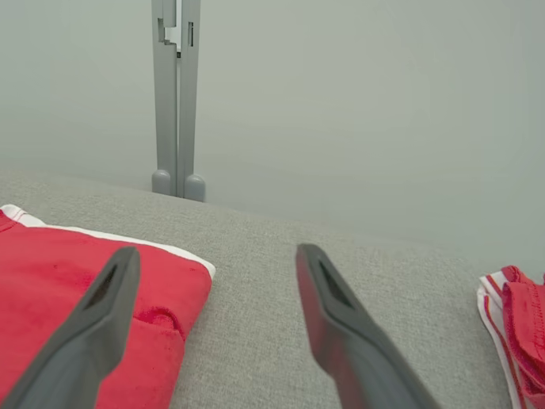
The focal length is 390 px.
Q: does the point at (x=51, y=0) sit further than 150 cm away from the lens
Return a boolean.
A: False
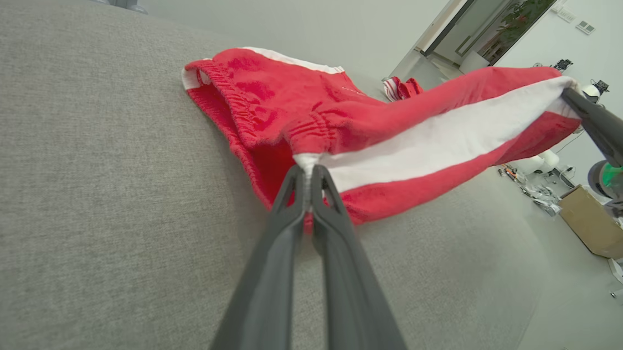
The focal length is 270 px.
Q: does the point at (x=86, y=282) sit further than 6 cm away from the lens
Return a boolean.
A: True
